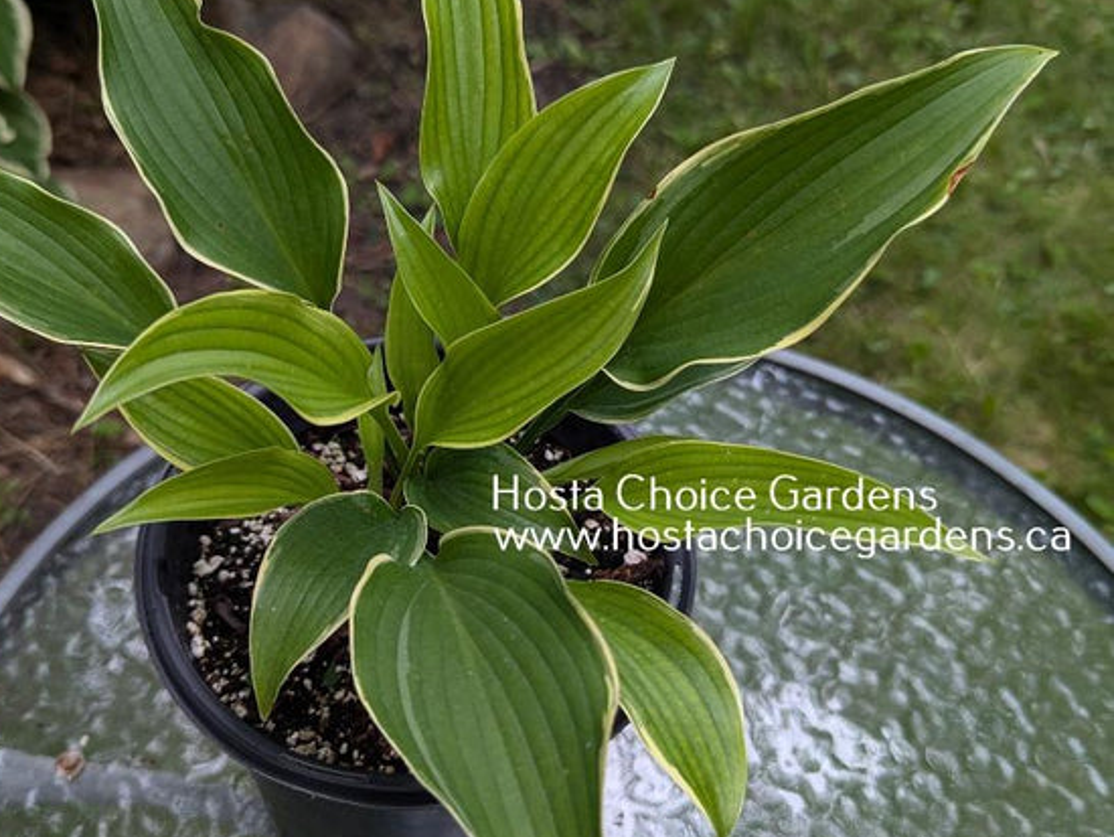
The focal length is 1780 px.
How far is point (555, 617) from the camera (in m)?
0.470
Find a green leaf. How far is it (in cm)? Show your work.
Location: (805, 209)
Edge pixels: (610, 367), (1031, 47)
Span in the image = √((1031 - 610)² + (367 - 47)²) = 529 px
Real span ≈ 14.7 cm
Distance = focal length × real span / span in the image = 1780 × 14.7 / 529 = 49.5 cm
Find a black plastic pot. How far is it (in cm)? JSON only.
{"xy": [306, 789], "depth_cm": 51.8}
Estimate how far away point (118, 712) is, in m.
0.664
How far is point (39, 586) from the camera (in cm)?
68.4
